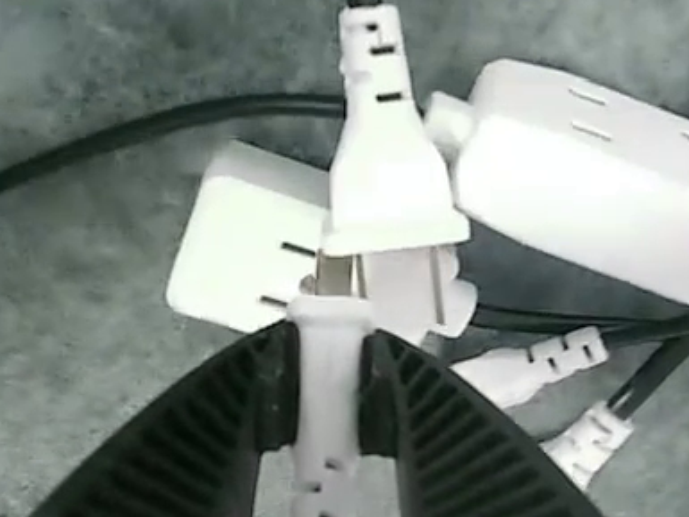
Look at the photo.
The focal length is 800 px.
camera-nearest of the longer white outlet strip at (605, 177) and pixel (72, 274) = longer white outlet strip at (605, 177)
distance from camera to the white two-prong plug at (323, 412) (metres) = 0.13
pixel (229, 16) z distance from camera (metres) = 0.15
